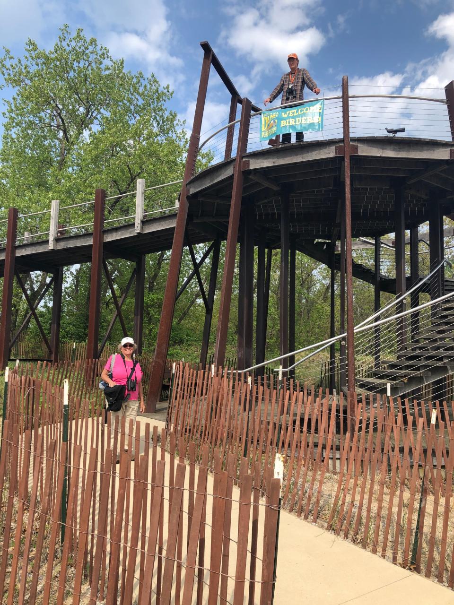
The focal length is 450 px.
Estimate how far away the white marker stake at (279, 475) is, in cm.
241.6
